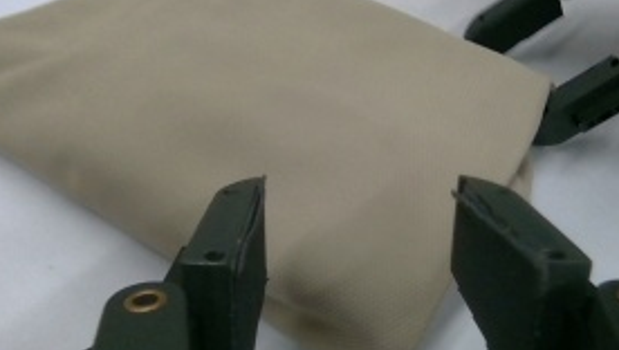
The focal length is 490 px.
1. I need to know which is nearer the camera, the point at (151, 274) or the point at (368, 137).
Of the point at (368, 137) and the point at (151, 274), the one nearer the lens is the point at (151, 274).
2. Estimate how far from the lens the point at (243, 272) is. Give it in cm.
The point at (243, 272) has a depth from the camera of 7.6 cm.
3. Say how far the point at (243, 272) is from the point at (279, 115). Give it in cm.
The 3D distance between the point at (243, 272) and the point at (279, 115) comes to 11.4 cm.
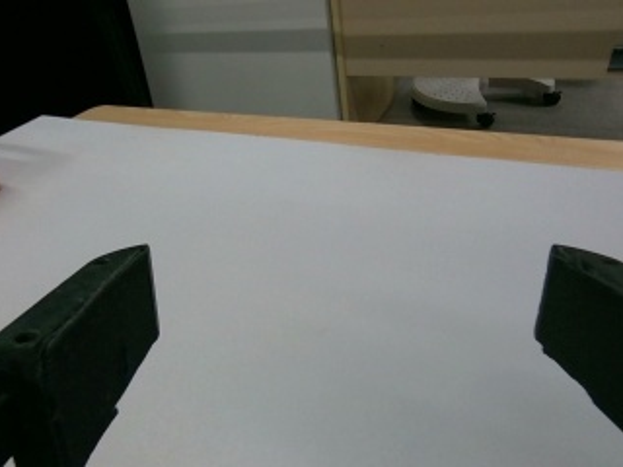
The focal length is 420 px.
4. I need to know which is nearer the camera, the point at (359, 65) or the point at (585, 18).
Of the point at (585, 18) and the point at (359, 65), the one nearer the lens is the point at (585, 18).
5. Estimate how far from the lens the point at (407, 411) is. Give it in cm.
The point at (407, 411) has a depth from the camera of 20.5 cm.
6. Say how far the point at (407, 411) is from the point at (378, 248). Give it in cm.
The 3D distance between the point at (407, 411) and the point at (378, 248) comes to 12.3 cm.
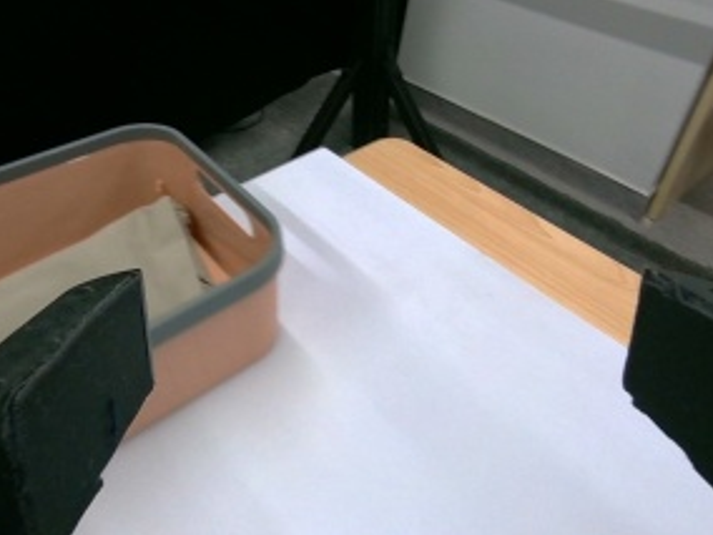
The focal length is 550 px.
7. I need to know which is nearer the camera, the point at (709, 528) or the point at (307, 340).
Of the point at (307, 340) and the point at (709, 528), the one nearer the lens is the point at (709, 528).
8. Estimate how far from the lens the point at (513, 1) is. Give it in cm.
The point at (513, 1) has a depth from the camera of 138.4 cm.
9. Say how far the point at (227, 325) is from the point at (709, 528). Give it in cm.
The 3D distance between the point at (227, 325) and the point at (709, 528) comes to 27.6 cm.
